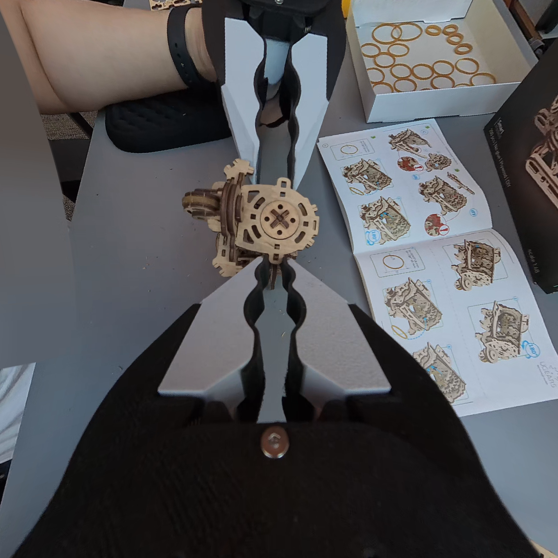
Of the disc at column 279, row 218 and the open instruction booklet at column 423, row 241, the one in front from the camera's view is the disc.
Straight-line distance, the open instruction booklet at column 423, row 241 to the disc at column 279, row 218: 6.6 inches.
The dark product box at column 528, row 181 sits 8.6 inches from the camera.
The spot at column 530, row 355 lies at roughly 7.8 inches from the camera.
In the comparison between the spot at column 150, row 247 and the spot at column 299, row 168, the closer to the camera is the spot at column 299, row 168.
